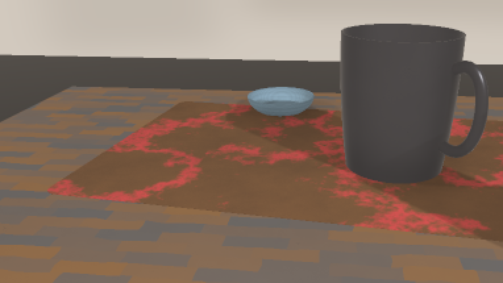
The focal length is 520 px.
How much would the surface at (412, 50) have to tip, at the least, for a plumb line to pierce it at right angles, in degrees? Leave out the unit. 90
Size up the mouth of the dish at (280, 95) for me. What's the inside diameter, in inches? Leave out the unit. 2.9
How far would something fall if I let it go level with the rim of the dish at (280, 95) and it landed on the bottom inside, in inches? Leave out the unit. 0.6
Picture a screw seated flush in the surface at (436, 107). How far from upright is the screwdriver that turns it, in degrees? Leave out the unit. 87
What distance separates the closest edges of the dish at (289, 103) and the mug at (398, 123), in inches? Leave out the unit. 4.4
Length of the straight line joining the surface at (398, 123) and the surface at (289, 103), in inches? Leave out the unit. 9.9
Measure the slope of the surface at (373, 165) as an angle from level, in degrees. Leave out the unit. 83
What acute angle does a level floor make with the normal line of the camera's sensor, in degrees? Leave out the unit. 20
